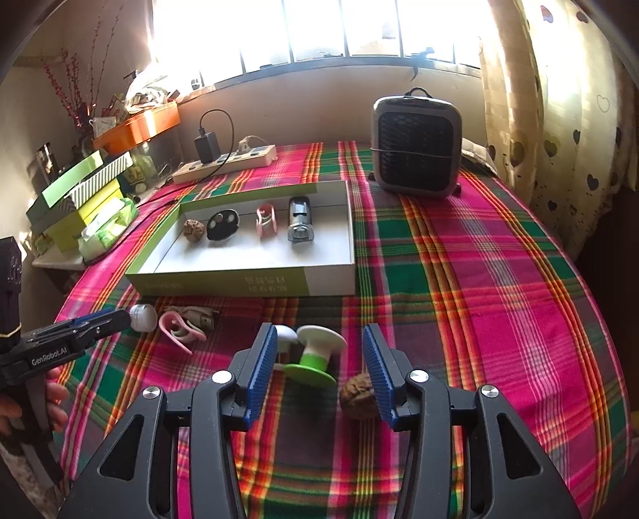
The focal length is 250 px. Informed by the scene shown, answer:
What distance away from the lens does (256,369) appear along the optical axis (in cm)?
8.5

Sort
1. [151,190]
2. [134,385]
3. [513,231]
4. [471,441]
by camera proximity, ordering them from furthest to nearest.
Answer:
[151,190] → [513,231] → [134,385] → [471,441]

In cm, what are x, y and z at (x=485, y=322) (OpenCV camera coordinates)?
(13.7, 4.4, 16.3)

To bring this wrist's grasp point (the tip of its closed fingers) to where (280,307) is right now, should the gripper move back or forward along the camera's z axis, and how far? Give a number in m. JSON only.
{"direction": "forward", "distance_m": 0.075}

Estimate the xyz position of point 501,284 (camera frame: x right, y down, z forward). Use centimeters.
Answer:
(17.5, 1.5, 18.6)

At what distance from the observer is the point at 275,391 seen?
0.15 meters

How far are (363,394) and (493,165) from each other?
1.578ft

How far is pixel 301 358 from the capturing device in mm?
147

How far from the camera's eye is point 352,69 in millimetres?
456

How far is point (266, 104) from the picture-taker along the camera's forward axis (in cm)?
54.8

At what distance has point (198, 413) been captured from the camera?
0.06m

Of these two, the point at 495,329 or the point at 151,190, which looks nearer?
the point at 495,329

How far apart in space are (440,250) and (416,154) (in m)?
0.12

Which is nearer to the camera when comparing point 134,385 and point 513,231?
point 134,385

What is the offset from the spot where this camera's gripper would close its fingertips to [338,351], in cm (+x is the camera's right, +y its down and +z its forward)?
(1.4, 2.4, 4.0)

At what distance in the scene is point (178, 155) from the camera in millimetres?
620

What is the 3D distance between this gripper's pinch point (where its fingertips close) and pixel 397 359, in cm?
5.1

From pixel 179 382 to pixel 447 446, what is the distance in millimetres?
190

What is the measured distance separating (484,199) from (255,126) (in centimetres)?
59.1

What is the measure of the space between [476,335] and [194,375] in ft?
0.73

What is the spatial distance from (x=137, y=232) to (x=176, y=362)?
31.3 cm

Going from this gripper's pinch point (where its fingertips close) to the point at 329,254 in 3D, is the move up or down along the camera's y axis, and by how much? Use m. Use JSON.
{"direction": "up", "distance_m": 0.050}

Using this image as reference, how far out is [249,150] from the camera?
493mm

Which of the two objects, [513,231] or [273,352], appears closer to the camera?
[273,352]

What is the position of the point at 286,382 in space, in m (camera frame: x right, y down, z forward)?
(-0.021, 0.079, 0.157)

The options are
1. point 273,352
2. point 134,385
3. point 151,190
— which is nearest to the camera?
point 273,352

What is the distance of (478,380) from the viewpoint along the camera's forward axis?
132 millimetres
